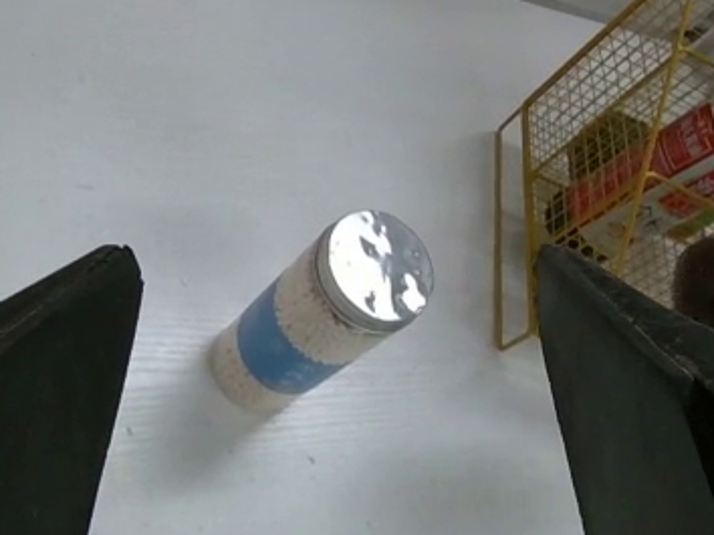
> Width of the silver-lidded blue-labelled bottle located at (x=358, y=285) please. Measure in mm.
approx. 53 millimetres
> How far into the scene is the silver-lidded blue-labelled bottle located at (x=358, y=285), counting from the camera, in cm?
approx. 35.1 centimetres
